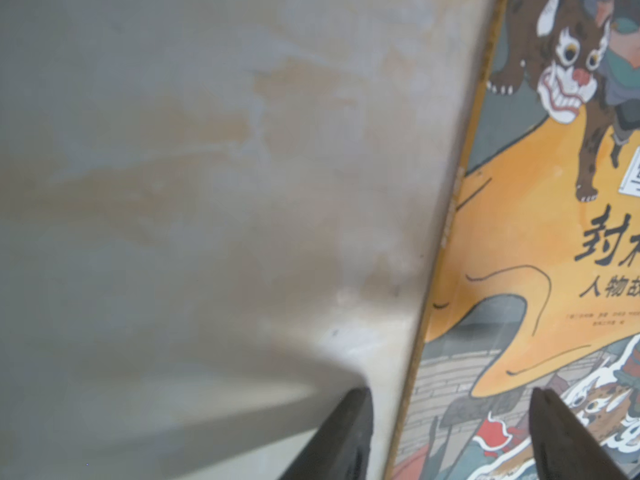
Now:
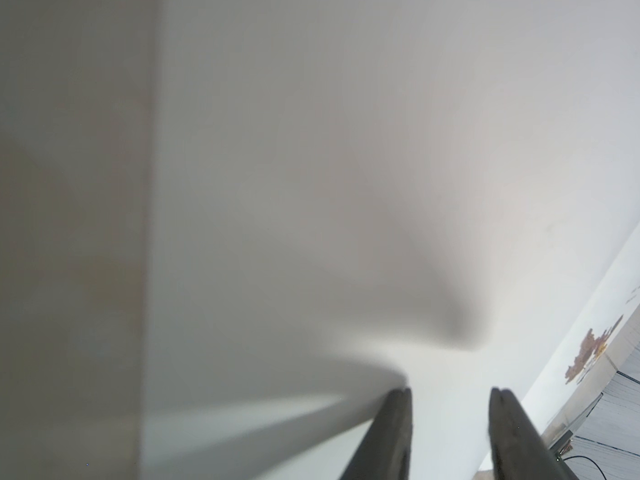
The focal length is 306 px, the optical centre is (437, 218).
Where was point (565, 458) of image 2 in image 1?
out of view
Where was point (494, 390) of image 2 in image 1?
moved
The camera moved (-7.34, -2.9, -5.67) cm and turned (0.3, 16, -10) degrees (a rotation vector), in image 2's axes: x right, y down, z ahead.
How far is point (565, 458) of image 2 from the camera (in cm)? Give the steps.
In image 1: out of view, so can't triangulate
Estimated depth: about 64.3 cm
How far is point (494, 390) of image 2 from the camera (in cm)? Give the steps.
In image 1: it moved, so can't triangulate
Estimated depth: about 9.3 cm
